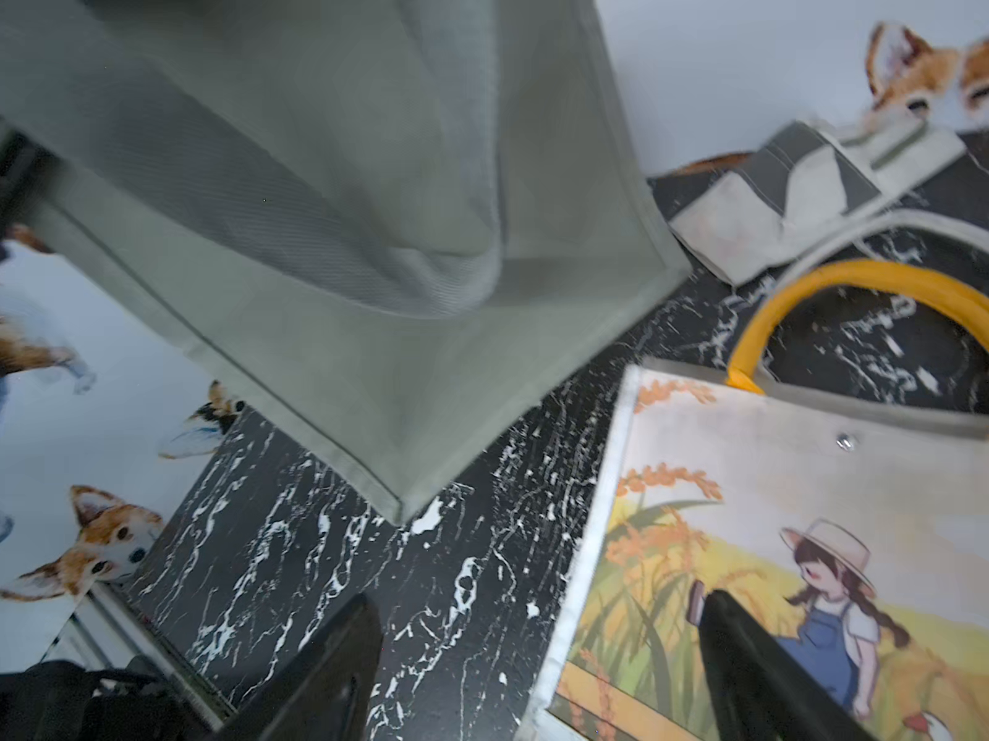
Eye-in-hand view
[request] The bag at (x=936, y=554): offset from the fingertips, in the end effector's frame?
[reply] Right: 21.6 cm, down: 9.6 cm and forward: 10.2 cm
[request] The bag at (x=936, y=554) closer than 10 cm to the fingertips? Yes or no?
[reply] No
